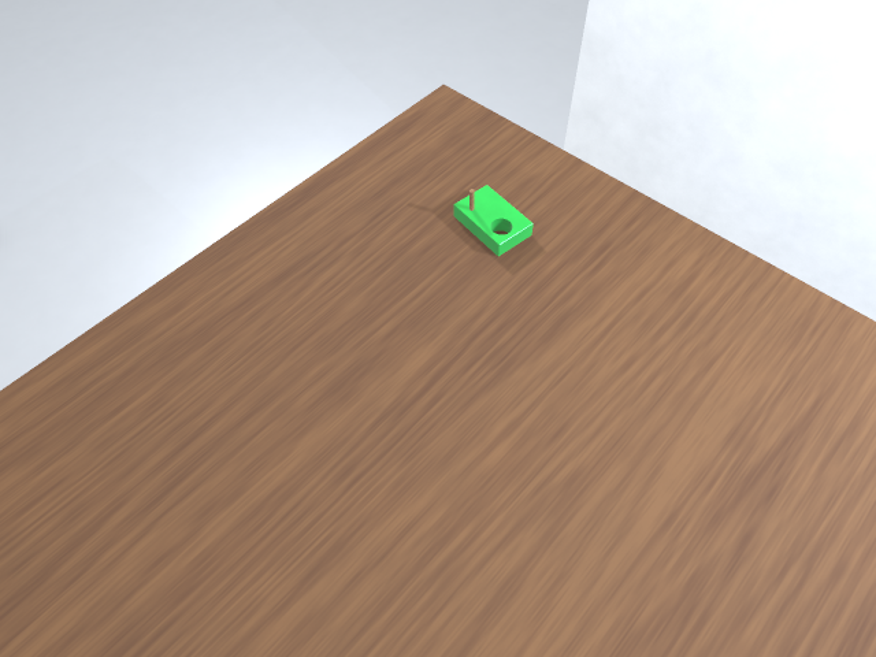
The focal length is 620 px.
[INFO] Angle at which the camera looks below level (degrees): 57
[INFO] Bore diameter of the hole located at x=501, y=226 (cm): 2.4
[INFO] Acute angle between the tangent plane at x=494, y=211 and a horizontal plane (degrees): 1
